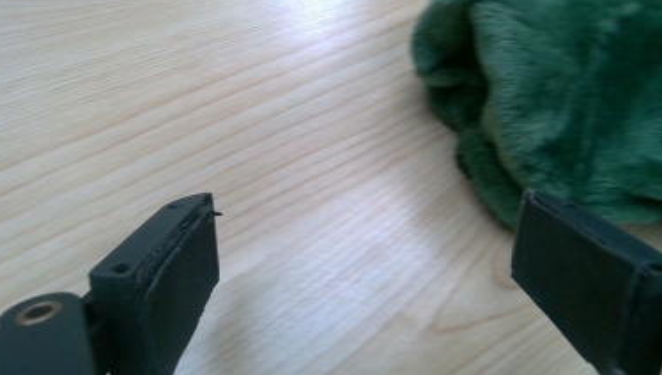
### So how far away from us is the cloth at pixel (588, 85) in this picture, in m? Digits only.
0.126

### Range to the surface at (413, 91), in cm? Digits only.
17.4

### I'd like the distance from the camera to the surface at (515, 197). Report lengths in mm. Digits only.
136

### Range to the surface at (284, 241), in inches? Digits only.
5.2

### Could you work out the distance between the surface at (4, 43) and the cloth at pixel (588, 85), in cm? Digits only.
23.9

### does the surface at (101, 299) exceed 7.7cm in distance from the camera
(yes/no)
no

